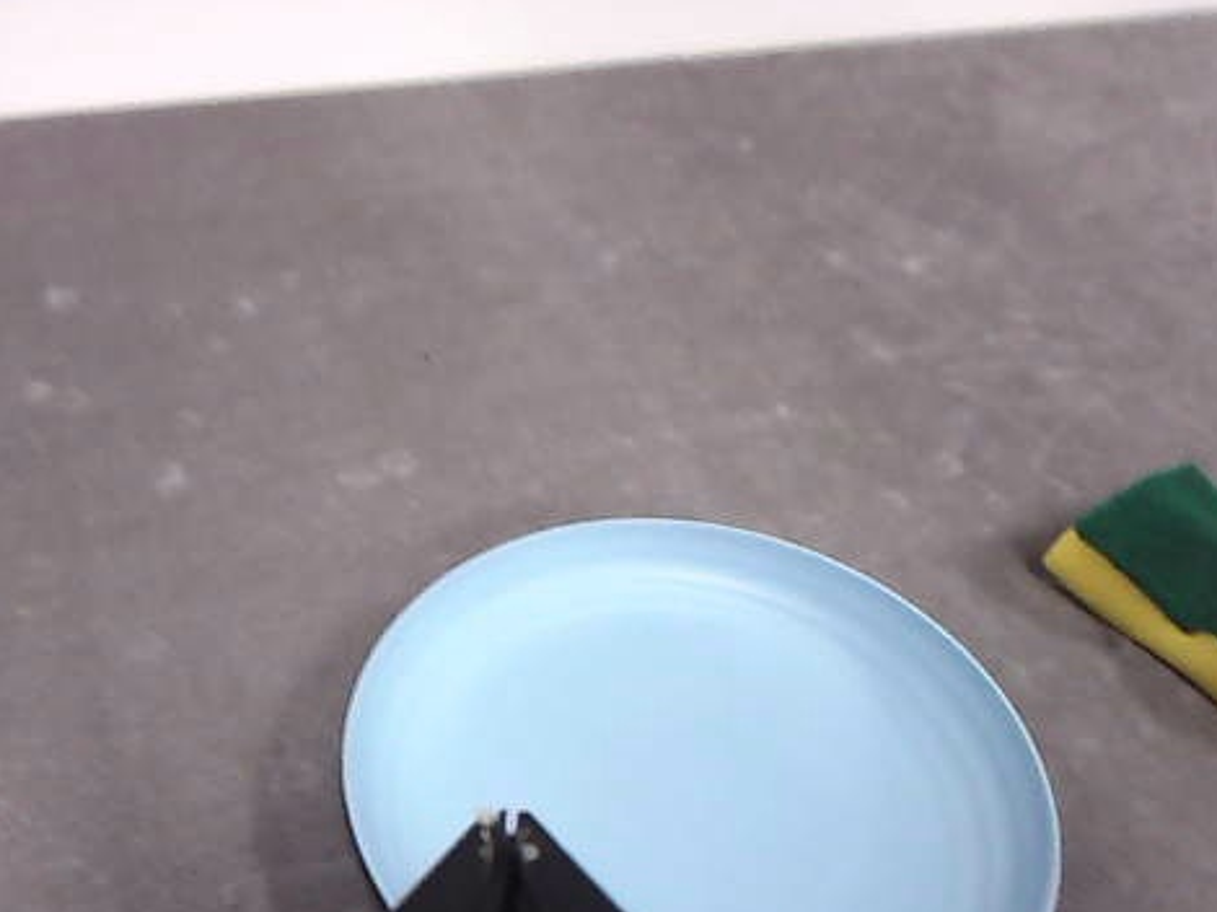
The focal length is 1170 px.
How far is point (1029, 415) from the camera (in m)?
0.529
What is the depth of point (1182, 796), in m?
0.381
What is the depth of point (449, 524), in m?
0.450
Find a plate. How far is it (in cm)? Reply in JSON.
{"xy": [778, 763], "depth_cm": 37.0}
